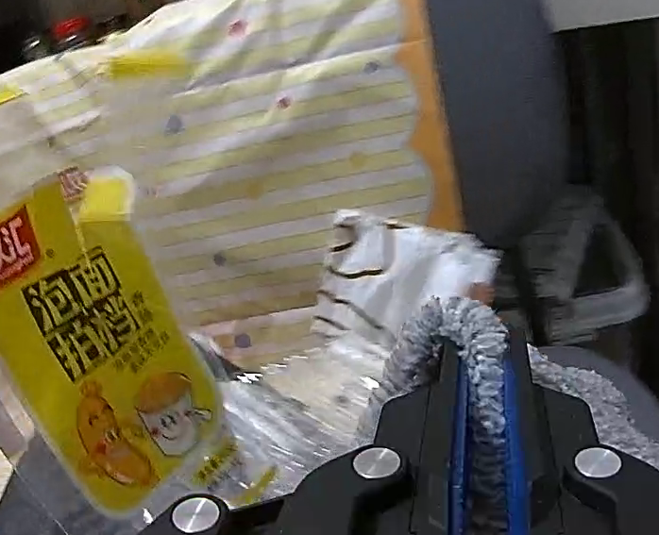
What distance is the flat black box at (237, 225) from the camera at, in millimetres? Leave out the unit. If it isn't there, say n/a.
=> n/a
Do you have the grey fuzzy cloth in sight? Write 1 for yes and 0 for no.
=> 1
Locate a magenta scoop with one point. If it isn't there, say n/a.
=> n/a
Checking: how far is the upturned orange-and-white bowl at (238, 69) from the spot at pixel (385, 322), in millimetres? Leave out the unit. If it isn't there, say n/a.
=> n/a
